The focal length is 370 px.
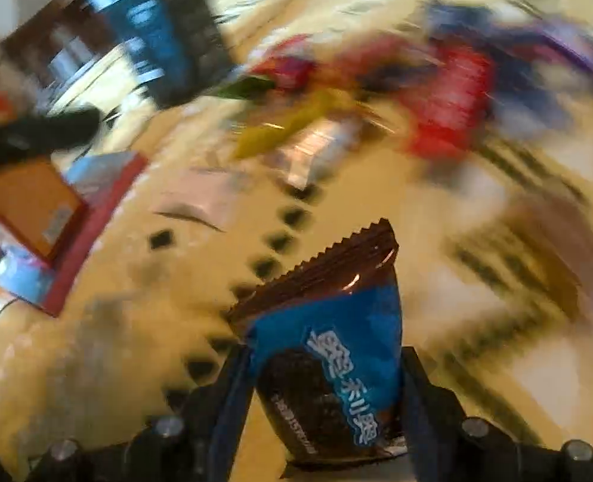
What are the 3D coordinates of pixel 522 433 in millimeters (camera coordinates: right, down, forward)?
(79, 67, 98)

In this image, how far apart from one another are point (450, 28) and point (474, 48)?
3.1 centimetres

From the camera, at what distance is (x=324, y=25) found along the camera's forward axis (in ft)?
1.286

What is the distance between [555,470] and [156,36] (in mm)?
448

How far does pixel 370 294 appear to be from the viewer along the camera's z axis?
9.3 cm

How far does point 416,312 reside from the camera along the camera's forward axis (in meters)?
0.147

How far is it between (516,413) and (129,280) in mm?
237

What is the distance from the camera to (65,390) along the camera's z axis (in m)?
0.191

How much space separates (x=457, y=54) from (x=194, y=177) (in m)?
0.212

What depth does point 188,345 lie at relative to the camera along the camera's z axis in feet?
0.595

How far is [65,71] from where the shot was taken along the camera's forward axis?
4.512 ft

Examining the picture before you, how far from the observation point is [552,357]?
110 mm

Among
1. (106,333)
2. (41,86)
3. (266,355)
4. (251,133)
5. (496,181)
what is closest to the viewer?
(266,355)

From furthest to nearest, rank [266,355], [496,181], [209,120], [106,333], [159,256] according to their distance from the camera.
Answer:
[209,120]
[159,256]
[106,333]
[496,181]
[266,355]

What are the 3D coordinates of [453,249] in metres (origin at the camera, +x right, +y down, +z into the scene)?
(0.073, 0.003, 0.159)

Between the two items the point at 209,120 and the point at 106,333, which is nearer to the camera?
the point at 106,333

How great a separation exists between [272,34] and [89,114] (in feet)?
1.238

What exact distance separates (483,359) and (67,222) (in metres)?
0.338

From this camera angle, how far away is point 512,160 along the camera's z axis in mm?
175

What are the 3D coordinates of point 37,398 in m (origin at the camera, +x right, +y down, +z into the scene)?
(-0.190, 0.108, 0.197)

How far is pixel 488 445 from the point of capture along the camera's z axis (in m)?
0.063

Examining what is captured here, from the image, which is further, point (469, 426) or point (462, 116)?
point (462, 116)
